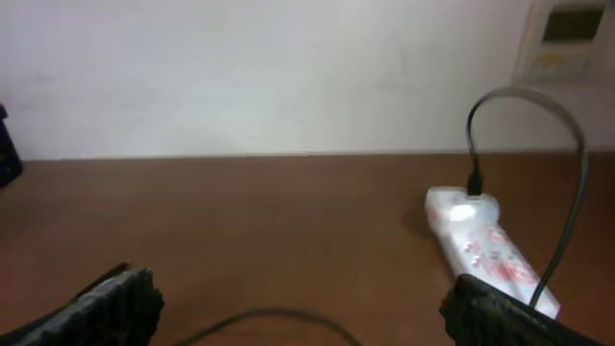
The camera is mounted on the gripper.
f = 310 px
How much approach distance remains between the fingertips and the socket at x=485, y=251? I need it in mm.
193mm.
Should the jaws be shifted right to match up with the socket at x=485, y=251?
Yes.
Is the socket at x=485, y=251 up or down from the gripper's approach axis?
Down.
